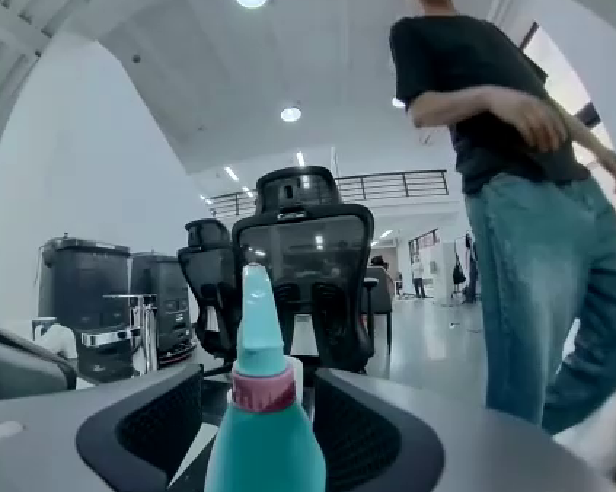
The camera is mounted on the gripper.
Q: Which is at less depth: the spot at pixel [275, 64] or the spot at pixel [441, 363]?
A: Closer: the spot at pixel [441, 363]
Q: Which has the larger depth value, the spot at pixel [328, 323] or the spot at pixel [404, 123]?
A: The farther one is the spot at pixel [404, 123].
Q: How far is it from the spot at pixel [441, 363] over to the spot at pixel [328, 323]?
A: Roughly 151 centimetres in a straight line.
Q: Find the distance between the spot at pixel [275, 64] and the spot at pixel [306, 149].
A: Best guess: 261 centimetres.
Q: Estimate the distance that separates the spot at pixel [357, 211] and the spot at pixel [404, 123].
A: Estimated: 654 centimetres.
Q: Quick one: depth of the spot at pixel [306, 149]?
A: Looks like 646 centimetres.
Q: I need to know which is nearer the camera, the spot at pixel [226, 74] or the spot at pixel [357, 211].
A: the spot at pixel [357, 211]
